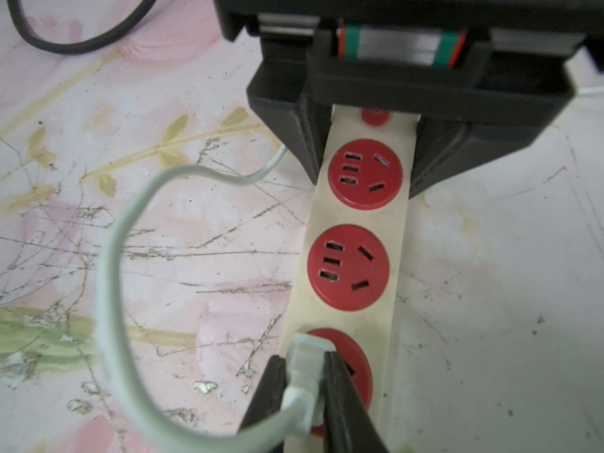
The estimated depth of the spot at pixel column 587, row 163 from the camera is 15 centimeters.
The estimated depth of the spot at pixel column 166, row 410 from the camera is 14 centimeters.
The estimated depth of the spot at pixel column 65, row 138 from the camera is 20 centimeters.
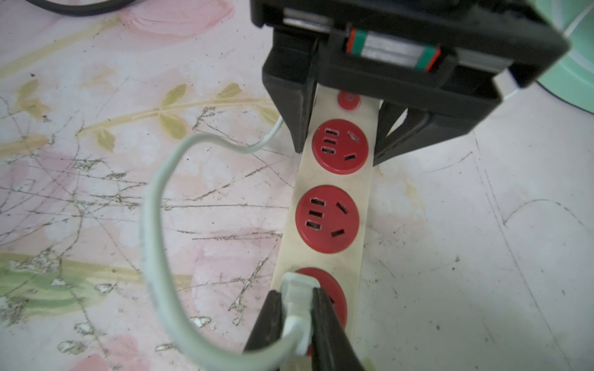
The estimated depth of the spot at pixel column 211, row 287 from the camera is 14 centimeters.
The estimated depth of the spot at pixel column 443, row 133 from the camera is 9 centimeters.
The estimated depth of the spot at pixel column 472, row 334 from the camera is 14 centimeters.
